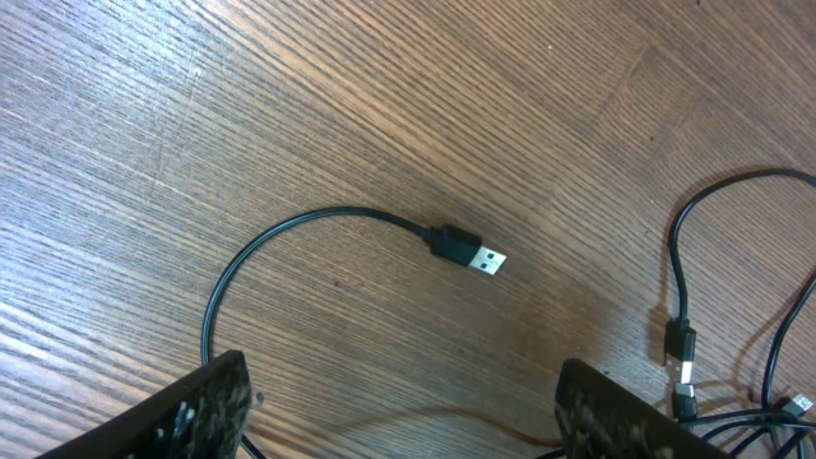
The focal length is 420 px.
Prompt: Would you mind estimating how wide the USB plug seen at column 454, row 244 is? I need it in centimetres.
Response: 1.4 centimetres

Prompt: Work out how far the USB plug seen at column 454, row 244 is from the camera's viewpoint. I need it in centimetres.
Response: 17.1 centimetres

